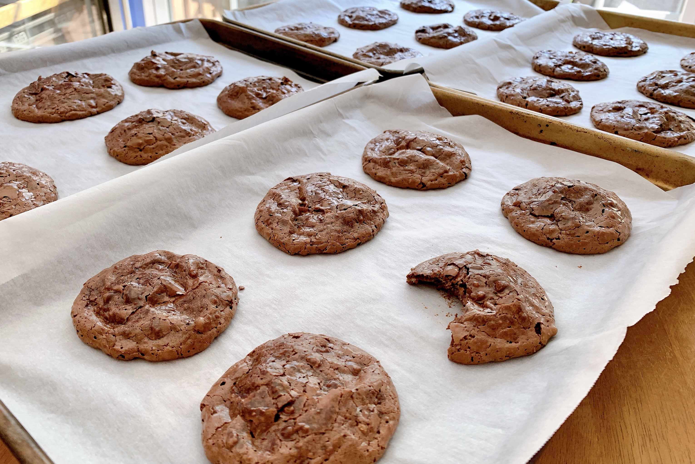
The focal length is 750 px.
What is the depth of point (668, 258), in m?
0.38
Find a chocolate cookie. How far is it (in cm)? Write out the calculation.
Position in the image: (155, 307)
Opposite edges: (73, 318), (237, 296)
Size in pixels = sqrt((237 - 73)^2 + (318 - 296)^2) = 165 px
Physical size: about 8.3 cm
Distance = focal length * physical size / size in pixels = 750 * 8.3 / 165 = 37.7 cm
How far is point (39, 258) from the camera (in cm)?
38.1
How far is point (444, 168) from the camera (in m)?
0.49
